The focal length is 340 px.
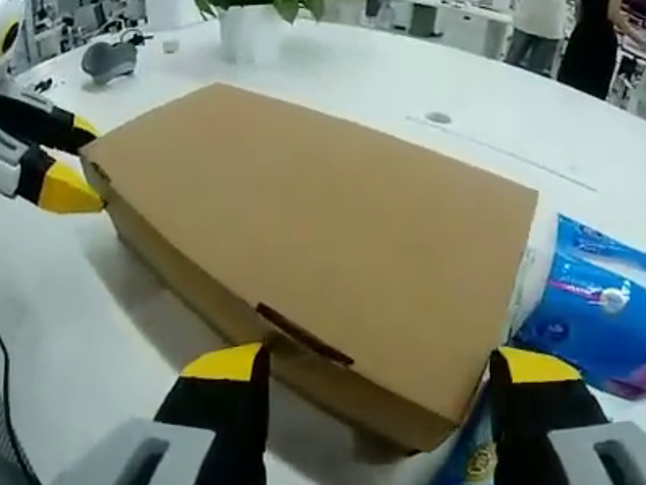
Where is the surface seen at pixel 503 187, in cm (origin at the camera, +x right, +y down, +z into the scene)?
(10.1, -2.9, 17.1)

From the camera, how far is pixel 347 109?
46.3 centimetres

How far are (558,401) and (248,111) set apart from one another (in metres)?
0.248

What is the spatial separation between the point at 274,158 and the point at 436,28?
14.198ft

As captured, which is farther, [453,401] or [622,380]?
[622,380]

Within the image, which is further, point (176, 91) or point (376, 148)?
point (176, 91)

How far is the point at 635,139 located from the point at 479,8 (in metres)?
3.130

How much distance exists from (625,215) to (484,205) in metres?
0.316

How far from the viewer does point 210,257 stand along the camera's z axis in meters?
0.137

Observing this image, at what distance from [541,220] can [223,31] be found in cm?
69.3

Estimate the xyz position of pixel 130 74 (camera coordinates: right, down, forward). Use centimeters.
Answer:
(-45.8, -36.1, 62.8)

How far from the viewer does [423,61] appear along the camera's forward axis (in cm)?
70.3

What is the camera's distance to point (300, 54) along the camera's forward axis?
0.696 metres

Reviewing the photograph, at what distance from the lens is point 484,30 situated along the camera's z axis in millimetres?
2276

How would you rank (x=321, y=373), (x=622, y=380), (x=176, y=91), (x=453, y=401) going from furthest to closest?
(x=176, y=91)
(x=622, y=380)
(x=321, y=373)
(x=453, y=401)

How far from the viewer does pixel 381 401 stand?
10.5cm

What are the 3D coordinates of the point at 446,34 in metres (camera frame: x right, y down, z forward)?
(1.099, -1.893, 2.569)

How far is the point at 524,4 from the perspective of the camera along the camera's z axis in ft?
5.480

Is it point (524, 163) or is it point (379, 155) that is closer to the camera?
point (379, 155)

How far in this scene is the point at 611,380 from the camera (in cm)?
15.7

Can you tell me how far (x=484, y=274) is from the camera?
5.03 inches

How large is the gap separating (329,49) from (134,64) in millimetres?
471

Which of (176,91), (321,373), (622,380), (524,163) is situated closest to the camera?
(321,373)
